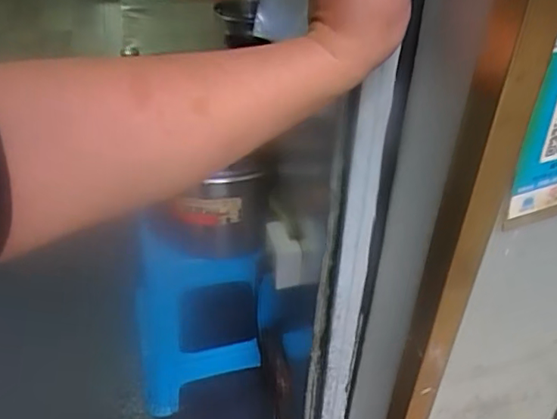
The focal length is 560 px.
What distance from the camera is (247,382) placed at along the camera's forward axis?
54.04 inches

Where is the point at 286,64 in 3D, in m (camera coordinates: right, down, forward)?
(0.005, -0.093, 0.362)

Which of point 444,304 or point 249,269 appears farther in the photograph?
point 249,269

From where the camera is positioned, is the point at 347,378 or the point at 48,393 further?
the point at 48,393

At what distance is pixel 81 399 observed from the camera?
1.438 m

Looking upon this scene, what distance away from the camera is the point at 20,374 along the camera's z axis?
1467 mm

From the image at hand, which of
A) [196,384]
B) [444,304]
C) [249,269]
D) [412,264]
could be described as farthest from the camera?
[196,384]

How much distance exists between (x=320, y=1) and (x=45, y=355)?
1.342 metres

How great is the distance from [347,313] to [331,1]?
1.134ft

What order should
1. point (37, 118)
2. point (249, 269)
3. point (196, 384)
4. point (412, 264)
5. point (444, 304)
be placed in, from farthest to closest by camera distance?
point (196, 384), point (249, 269), point (412, 264), point (444, 304), point (37, 118)

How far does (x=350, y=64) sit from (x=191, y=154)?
0.126 meters

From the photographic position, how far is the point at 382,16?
354mm

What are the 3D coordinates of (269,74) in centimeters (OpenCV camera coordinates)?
(-0.5, -8.7, 36.2)

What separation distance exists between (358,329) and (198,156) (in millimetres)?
372

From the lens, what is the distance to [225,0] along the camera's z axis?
146.4 centimetres

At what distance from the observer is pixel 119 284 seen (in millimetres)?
1363

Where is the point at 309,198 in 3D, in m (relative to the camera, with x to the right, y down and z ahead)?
(0.060, -0.022, 1.062)

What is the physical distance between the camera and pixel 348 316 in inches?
23.76

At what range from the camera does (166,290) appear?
1.329m

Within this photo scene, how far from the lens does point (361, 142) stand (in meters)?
0.457

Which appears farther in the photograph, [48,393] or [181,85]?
[48,393]

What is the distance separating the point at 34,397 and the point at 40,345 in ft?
0.401

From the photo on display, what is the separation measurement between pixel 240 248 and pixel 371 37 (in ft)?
2.885
